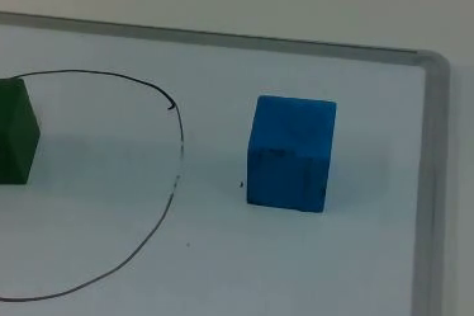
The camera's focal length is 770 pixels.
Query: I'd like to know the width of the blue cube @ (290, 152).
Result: 4.8 cm
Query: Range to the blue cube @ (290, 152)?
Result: 44.1 cm
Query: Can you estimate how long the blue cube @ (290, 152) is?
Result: 6.8 cm
